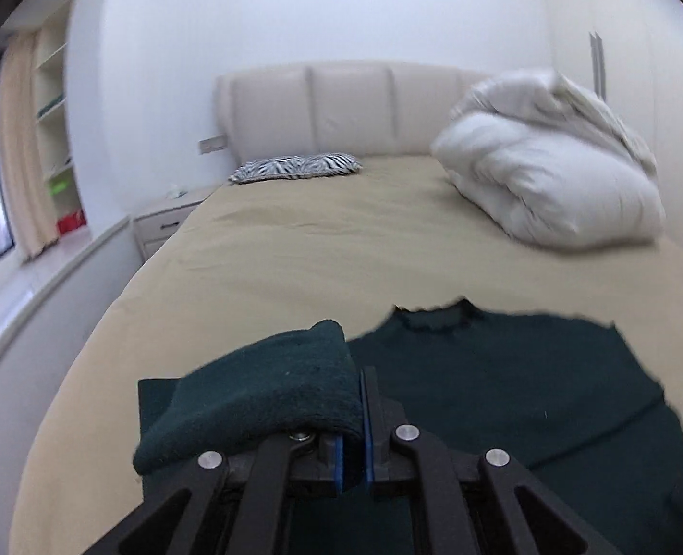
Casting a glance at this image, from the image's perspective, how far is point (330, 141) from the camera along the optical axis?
4.915 feet

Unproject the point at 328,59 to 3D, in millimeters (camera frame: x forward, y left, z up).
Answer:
(1392, 87, 1287)

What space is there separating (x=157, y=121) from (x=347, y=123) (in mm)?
1198

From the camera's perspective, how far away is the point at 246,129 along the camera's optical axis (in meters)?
1.446

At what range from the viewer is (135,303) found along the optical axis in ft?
1.414

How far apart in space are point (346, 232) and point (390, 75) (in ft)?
4.313

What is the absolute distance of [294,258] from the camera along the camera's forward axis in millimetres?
525

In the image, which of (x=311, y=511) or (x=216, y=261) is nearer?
(x=311, y=511)

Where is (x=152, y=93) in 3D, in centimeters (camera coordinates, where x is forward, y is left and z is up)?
(129.4, 117.6, 117.4)

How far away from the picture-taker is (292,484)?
6.3 centimetres

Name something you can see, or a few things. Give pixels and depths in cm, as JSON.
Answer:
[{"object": "zebra pillow", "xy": [296, 167], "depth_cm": 124.0}, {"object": "white duvet", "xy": [551, 181], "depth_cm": 42.5}, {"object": "dark green sweater", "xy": [518, 387], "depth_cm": 23.8}, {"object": "beige bed", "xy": [331, 243], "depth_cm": 57.4}]

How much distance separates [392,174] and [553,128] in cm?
75.5

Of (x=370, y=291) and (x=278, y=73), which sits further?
(x=278, y=73)

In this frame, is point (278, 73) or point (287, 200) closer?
point (287, 200)

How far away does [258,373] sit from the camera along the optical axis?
0.345ft

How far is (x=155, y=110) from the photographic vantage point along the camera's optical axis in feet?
4.459

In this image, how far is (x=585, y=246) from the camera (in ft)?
1.477

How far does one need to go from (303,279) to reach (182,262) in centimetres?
29.5
